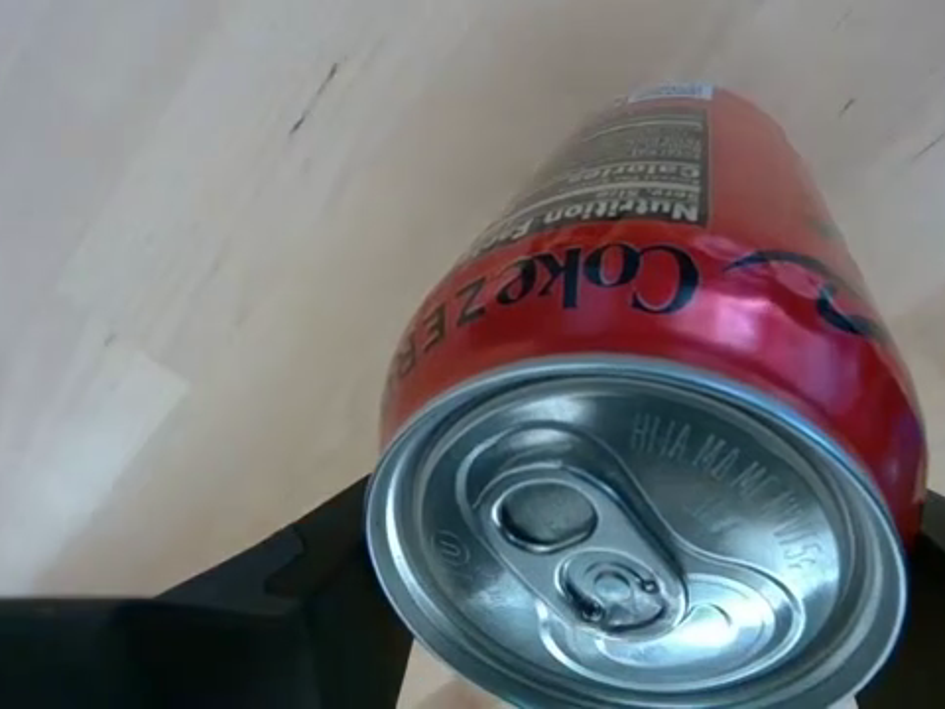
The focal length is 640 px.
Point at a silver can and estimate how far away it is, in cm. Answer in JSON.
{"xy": [636, 544], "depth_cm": 6.7}
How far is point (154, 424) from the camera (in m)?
0.20
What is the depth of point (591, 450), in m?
0.07
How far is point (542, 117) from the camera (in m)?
0.16
